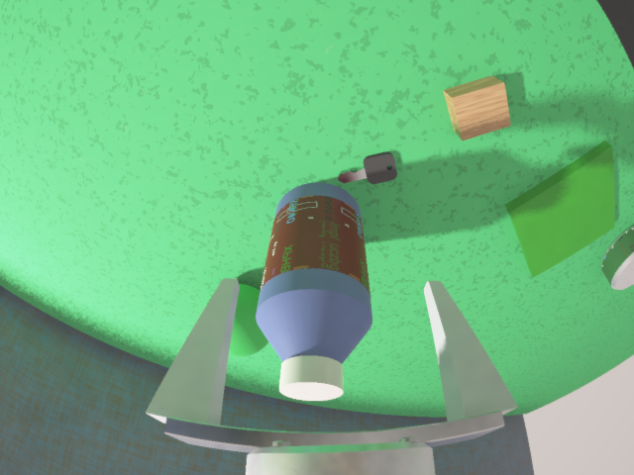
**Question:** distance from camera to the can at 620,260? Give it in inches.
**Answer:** 8.2 inches

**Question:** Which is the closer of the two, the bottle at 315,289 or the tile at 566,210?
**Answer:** The bottle

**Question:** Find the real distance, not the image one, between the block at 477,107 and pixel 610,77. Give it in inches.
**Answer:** 5.0 inches

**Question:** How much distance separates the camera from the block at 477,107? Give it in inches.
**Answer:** 5.6 inches

